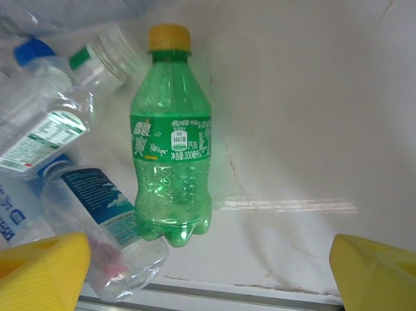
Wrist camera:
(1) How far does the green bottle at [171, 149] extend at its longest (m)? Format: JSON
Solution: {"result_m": 0.156}
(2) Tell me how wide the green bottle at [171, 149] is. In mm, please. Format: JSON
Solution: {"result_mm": 56}
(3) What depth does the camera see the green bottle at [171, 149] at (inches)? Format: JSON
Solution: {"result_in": 6.6}
